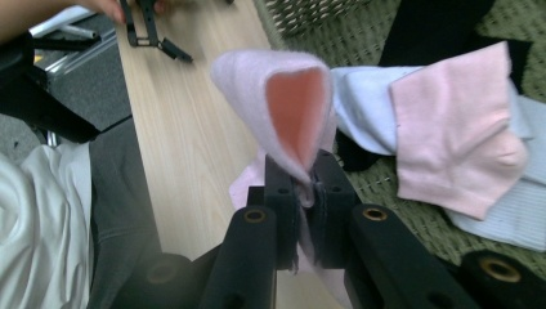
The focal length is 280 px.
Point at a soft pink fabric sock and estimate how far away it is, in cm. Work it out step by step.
Location: (461, 156)
Edge pixels: (441, 62), (470, 215)
Span in the image = sqrt((470 - 441)**2 + (215 - 62)**2) = 156 px
True span ~ 12.3 cm
Depth = focal length * true span / span in the image = 280 * 12.3 / 156 = 22.1 cm
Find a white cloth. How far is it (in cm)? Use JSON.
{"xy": [47, 265], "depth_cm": 34.2}
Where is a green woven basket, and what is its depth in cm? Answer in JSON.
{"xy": [338, 28], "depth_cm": 30.7}
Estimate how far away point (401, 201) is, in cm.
25.1
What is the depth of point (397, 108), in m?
0.239
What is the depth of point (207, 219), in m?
0.301
